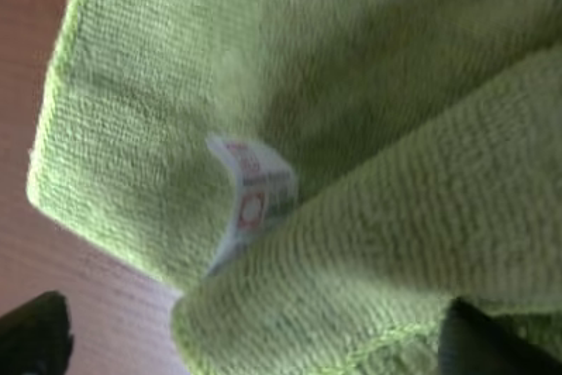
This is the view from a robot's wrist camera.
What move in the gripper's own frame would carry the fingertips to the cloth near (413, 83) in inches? right: 1.4 in, up: 1.8 in and forward: 1.0 in
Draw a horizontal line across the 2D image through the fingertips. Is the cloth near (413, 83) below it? no
